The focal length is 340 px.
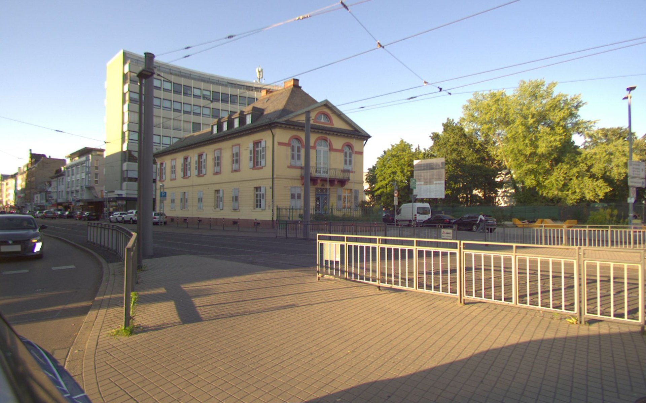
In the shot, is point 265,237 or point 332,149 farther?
point 332,149

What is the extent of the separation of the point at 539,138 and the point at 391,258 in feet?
153

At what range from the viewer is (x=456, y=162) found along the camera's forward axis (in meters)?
55.2

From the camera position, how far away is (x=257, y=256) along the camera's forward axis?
1112 cm

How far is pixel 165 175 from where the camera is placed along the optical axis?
4392 centimetres

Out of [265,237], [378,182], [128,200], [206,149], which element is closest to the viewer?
[265,237]

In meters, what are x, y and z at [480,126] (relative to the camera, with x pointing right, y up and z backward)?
(27.44, 12.15, -56.52)

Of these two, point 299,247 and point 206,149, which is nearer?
point 299,247

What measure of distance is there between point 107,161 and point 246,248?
196 ft

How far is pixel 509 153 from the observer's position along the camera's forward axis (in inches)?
2000

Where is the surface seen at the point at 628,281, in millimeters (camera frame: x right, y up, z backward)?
(6460, -1638, -6988)

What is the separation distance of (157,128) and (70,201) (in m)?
33.6

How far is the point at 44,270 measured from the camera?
920cm

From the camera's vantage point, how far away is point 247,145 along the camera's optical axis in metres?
31.6

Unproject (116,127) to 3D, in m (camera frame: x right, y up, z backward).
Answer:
(-34.49, 12.17, -57.59)

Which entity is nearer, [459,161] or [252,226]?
[252,226]

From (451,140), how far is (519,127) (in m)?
23.2

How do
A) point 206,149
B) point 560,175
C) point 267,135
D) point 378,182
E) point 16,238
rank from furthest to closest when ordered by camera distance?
point 378,182, point 560,175, point 206,149, point 267,135, point 16,238

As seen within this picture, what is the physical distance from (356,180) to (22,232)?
2582 cm

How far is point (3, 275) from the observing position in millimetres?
8528

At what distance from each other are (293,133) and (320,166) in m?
3.95

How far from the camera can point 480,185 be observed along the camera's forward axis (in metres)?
53.9

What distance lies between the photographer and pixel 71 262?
34.8ft
